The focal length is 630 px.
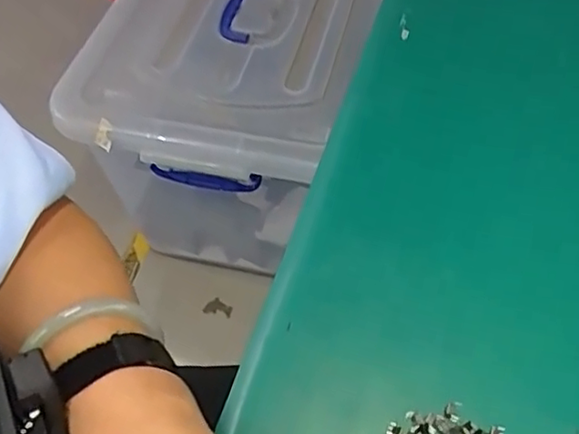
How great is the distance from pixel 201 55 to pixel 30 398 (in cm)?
85.6

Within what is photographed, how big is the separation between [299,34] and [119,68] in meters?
0.401

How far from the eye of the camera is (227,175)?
2.864 feet

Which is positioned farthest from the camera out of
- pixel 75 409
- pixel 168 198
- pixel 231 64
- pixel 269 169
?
pixel 168 198

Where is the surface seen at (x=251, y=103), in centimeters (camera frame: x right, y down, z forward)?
(-5.6, -17.2, 94.4)

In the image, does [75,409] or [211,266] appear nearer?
[75,409]

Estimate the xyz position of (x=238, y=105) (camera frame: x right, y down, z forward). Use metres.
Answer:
(-0.076, -0.169, 0.947)

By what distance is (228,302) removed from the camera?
117.8 cm

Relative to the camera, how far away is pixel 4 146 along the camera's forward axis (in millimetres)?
315

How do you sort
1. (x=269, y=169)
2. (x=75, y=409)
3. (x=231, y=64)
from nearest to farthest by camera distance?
(x=75, y=409), (x=269, y=169), (x=231, y=64)

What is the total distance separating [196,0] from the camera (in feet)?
3.641

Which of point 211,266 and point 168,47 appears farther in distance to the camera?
point 211,266

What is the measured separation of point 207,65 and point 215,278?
39.9 centimetres

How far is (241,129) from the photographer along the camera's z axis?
2.996ft

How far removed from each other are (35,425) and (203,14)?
0.935m

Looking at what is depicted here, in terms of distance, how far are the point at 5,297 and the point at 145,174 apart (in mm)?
848

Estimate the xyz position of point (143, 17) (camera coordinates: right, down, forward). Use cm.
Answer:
(-25.3, -34.8, 110.3)

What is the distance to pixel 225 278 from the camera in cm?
119.6

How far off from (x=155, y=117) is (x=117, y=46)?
0.216m

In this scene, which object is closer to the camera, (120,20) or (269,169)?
(269,169)

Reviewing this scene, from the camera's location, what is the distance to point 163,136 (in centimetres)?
88.5

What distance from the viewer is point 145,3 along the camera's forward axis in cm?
111.7

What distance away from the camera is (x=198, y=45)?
3.438 ft
